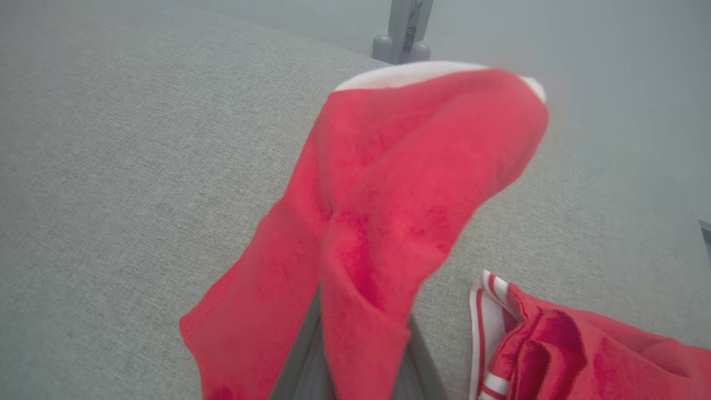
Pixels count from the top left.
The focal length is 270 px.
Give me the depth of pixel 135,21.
0.295 metres, roughly.
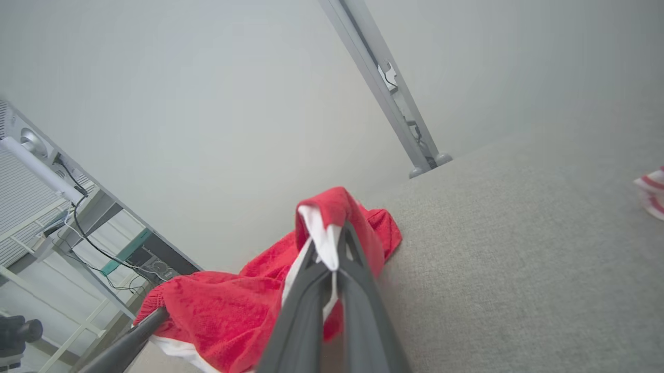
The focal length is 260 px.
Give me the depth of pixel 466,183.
0.308 metres, roughly.
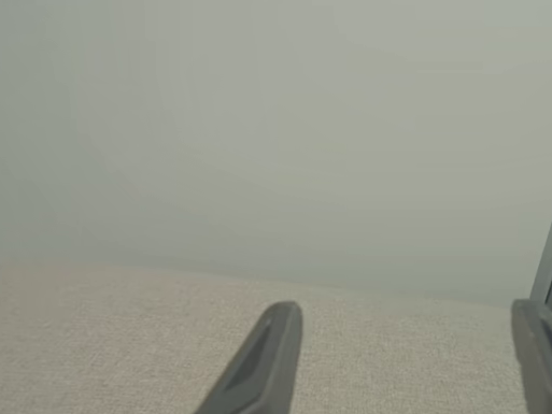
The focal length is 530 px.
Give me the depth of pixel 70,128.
0.753 metres, roughly.
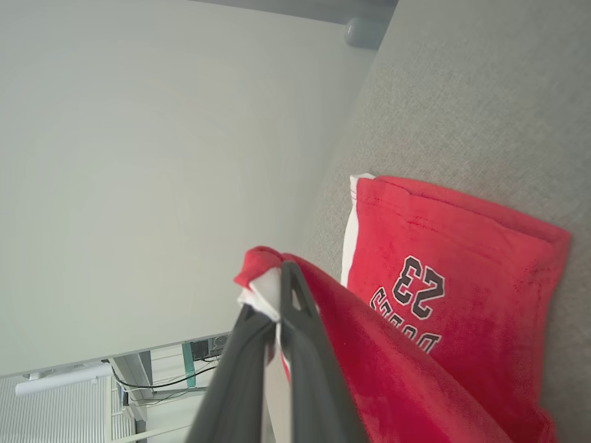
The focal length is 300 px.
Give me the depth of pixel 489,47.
0.157 metres, roughly.
